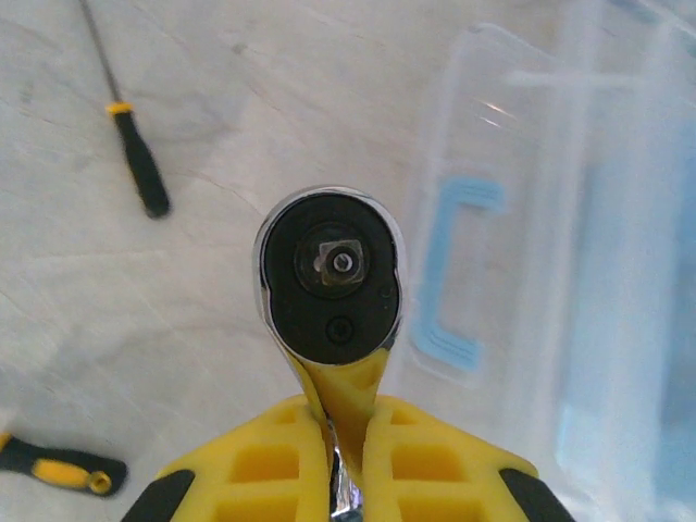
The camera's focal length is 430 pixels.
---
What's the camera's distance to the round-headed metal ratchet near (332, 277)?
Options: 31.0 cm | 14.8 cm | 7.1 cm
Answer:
7.1 cm
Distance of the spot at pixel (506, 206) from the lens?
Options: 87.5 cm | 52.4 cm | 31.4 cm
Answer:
31.4 cm
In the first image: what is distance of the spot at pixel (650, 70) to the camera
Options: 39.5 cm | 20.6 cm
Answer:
39.5 cm
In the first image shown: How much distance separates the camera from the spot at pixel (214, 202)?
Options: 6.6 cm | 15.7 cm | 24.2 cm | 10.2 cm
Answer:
24.2 cm
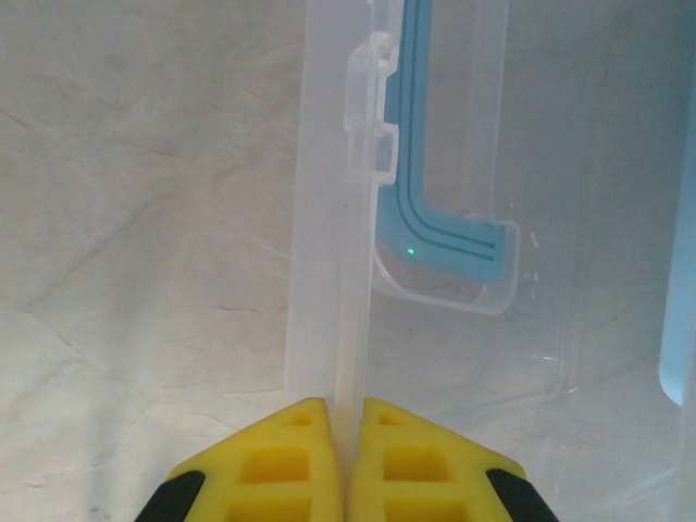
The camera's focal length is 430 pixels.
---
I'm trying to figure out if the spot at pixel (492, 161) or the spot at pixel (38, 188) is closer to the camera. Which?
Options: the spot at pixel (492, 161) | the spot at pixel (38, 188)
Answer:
the spot at pixel (492, 161)
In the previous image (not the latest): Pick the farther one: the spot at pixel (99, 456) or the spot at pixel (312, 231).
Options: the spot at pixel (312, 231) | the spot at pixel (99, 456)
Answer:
the spot at pixel (99, 456)
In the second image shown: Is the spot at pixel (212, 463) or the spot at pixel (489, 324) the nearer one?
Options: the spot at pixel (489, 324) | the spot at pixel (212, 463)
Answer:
the spot at pixel (212, 463)
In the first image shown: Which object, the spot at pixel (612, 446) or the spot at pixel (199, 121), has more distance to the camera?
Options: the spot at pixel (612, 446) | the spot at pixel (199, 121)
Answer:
the spot at pixel (612, 446)
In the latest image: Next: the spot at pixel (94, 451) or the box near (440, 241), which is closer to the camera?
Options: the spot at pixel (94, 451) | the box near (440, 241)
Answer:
the box near (440, 241)
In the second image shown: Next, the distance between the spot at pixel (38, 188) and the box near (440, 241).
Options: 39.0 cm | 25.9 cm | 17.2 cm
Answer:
25.9 cm
